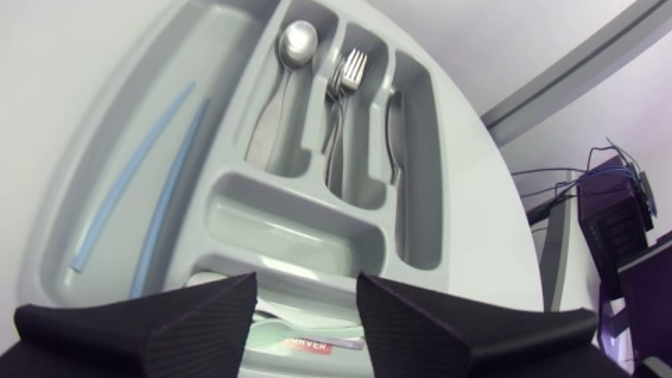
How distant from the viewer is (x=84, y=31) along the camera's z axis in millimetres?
202

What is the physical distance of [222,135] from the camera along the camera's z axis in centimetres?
18.5

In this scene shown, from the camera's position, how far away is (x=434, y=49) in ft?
2.147

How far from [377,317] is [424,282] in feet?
0.460

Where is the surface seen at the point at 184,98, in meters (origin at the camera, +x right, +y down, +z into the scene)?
(-0.123, -0.076, 0.233)

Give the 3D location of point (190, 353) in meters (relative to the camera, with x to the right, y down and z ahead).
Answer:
(-0.034, 0.039, 0.062)

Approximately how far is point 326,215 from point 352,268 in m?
0.046

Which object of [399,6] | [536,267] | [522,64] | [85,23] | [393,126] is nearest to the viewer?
[85,23]

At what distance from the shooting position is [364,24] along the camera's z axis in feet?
1.085

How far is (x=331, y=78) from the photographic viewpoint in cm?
31.9

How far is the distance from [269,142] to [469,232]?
0.259 meters

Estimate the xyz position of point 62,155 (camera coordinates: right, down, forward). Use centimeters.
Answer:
(-19.1, -2.6, 16.1)

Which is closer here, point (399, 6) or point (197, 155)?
point (197, 155)

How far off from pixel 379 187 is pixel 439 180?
73 millimetres

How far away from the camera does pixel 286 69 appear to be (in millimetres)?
304

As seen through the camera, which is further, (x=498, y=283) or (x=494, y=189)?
(x=494, y=189)

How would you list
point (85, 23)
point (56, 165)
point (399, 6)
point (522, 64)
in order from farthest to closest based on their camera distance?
point (522, 64) > point (399, 6) > point (85, 23) > point (56, 165)

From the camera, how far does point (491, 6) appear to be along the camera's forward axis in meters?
0.534

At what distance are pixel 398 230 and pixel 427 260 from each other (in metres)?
0.045

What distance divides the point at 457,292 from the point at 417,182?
0.128 meters

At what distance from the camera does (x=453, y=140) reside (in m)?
0.435

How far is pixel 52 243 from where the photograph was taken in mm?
116

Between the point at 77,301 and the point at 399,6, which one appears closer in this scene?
the point at 77,301
